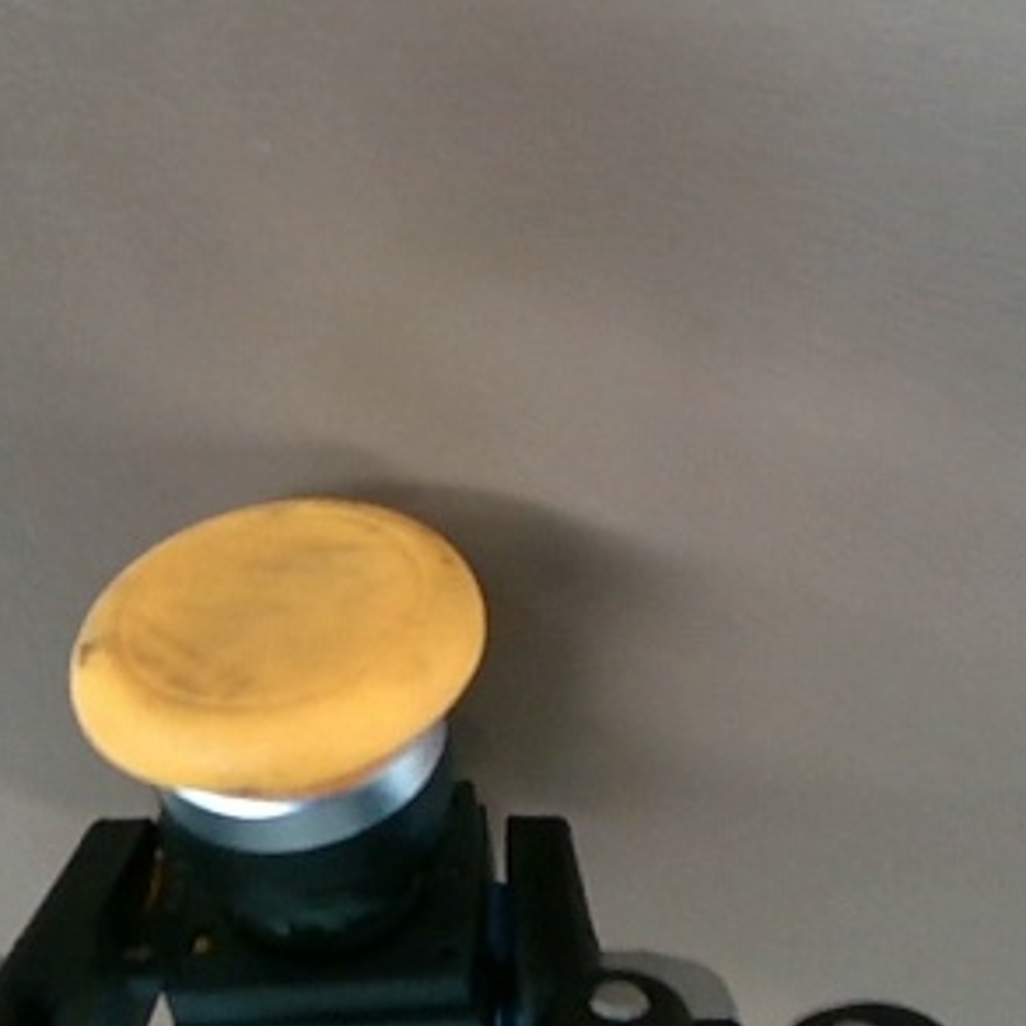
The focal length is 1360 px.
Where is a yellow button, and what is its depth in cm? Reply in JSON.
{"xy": [299, 635], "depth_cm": 12.1}
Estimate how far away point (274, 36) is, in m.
0.126
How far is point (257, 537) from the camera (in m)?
0.129
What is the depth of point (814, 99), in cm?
12.3
